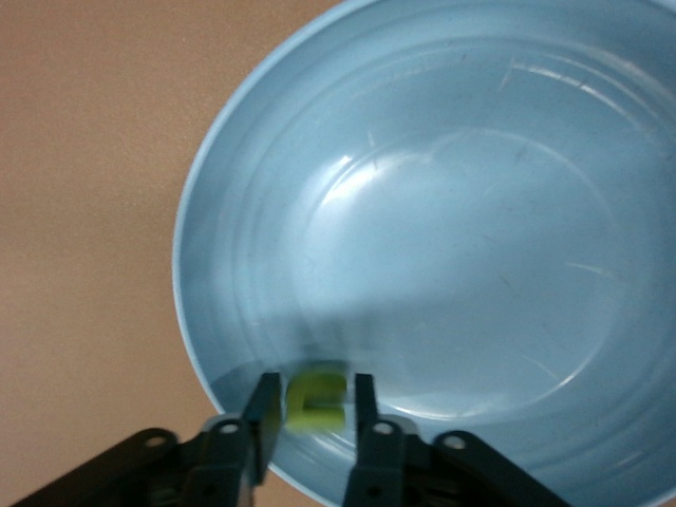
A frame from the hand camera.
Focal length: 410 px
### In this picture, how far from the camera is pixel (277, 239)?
Around 15.5 centimetres

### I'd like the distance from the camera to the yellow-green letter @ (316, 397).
Around 15.1 centimetres

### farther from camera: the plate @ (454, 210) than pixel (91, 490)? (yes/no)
Yes

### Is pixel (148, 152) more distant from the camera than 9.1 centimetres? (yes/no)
Yes

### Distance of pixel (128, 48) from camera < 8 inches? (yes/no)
Yes

